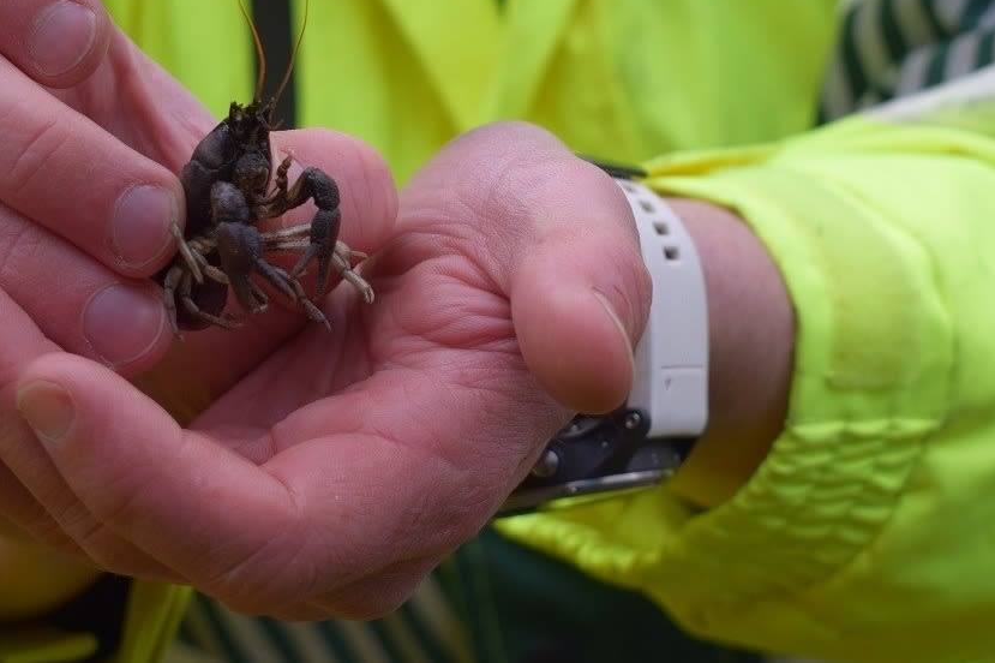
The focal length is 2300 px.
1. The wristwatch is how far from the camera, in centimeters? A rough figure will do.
53
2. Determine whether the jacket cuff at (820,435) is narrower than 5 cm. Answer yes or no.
No
